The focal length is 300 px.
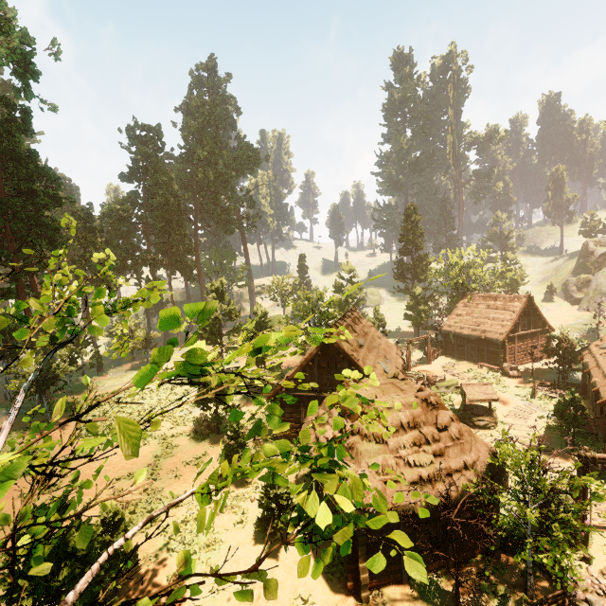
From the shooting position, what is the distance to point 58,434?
79.6 ft

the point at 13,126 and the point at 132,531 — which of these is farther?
the point at 13,126

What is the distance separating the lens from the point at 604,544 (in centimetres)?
1248

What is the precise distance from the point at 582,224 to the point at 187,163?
84715mm

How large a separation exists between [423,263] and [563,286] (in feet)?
94.9

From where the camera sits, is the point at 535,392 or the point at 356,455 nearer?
the point at 356,455

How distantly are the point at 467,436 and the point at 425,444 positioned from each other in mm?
1864

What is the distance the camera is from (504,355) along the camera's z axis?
1300 inches

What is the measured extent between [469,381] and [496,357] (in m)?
5.95

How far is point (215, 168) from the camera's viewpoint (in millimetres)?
56250

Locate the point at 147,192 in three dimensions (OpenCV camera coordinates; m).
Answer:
(-25.69, -18.19, 49.97)

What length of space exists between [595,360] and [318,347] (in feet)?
70.7

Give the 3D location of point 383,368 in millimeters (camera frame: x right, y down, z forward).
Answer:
(5719, 4649, 21406)

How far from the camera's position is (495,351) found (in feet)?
111

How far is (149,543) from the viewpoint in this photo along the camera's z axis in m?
14.2

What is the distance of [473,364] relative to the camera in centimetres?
3569

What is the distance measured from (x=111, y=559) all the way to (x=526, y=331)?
40.1 m

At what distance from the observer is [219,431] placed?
938 inches

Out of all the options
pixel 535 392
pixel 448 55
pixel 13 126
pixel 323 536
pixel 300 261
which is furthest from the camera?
pixel 448 55

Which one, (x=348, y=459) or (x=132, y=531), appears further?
(x=348, y=459)

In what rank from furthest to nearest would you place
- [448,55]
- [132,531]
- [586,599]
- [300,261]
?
[448,55] > [300,261] > [586,599] > [132,531]

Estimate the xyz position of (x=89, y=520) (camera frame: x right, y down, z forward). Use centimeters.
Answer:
(-636, 648, 903)

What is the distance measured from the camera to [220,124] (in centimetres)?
5634
